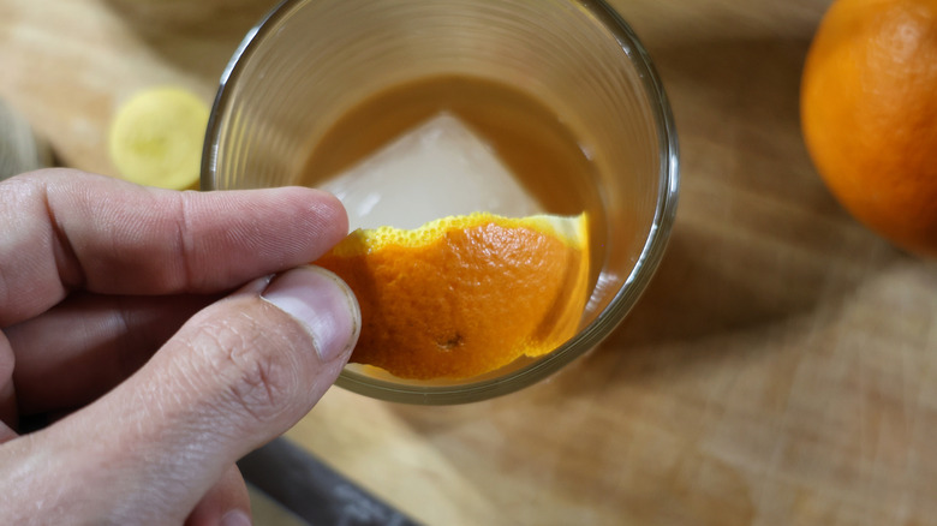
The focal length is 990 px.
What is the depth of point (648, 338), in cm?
23.4
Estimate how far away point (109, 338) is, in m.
0.21
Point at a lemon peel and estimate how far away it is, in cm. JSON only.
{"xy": [160, 137], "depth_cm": 25.1}
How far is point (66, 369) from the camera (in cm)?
20.7
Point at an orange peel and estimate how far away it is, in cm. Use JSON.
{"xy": [464, 292], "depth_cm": 18.9}
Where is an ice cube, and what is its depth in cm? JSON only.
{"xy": [429, 178], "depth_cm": 23.3}
